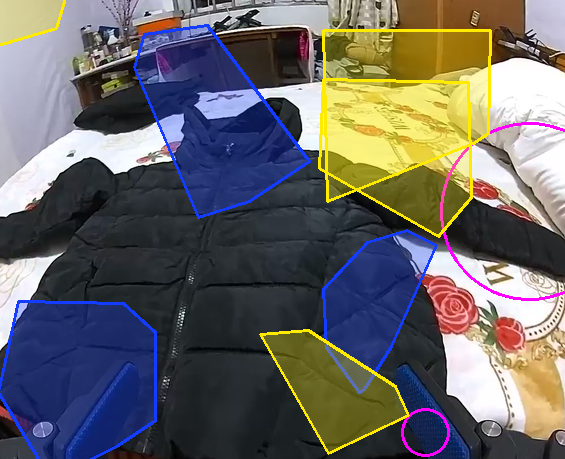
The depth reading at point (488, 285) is 0.342 metres.
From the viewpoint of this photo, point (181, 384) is 0.227 metres away.
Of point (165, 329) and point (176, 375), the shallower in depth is point (176, 375).
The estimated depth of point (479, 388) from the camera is 0.226 metres.
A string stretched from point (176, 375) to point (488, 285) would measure 0.394 metres.
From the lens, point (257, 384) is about 0.225 metres away.
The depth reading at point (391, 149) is 0.700 metres.
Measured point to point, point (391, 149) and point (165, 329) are 0.643 metres apart.
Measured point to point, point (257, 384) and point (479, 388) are 0.220 metres apart.
